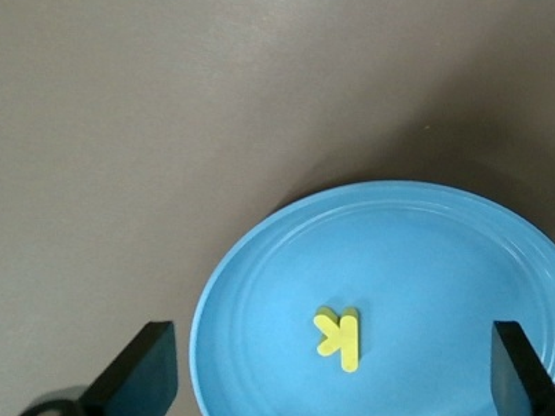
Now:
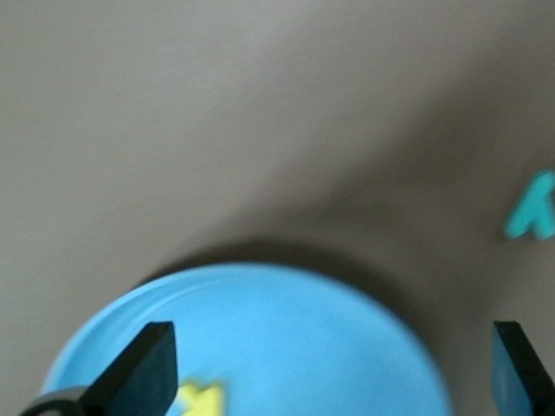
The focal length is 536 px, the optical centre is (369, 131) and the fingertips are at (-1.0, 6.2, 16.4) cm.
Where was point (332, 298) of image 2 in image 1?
[467, 210]
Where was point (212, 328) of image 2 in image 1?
[344, 256]
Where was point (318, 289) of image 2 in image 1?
[451, 204]
